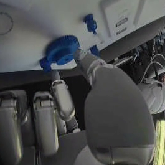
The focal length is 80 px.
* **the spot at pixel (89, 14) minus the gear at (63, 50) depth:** -0.032 metres
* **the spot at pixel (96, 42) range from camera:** 0.193 metres
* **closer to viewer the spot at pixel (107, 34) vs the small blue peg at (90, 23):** the small blue peg at (90, 23)
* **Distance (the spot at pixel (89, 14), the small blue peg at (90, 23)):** 0.010 metres
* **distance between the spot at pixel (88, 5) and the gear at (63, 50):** 0.066 metres
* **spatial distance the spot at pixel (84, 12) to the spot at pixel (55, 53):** 0.067 metres
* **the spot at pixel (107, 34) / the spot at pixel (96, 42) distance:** 0.033 metres
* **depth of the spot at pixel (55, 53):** 0.129 metres
